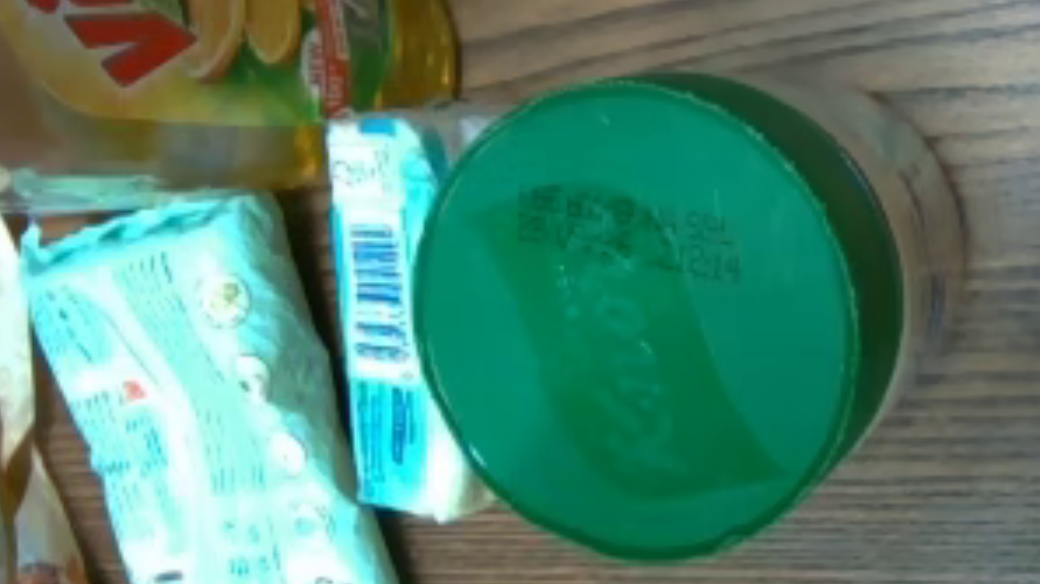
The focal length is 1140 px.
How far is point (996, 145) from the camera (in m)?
0.20
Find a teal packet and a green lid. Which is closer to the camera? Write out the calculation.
Teal packet: pixel (393, 148), depth ≈ 19.6 cm
Green lid: pixel (656, 278), depth ≈ 14.8 cm
Compare the depths: 14.8 < 19.6
Answer: green lid
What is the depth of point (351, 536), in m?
0.27
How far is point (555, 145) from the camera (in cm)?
15.0
